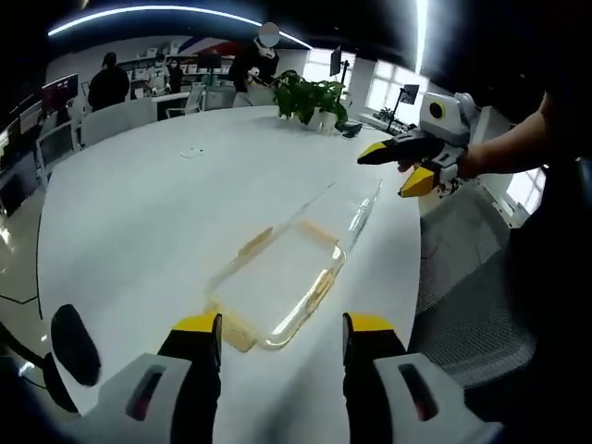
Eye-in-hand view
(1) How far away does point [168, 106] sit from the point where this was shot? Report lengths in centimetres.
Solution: Approximately 209.6 centimetres.
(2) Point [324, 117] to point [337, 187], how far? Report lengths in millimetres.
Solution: Approximately 550 millimetres.
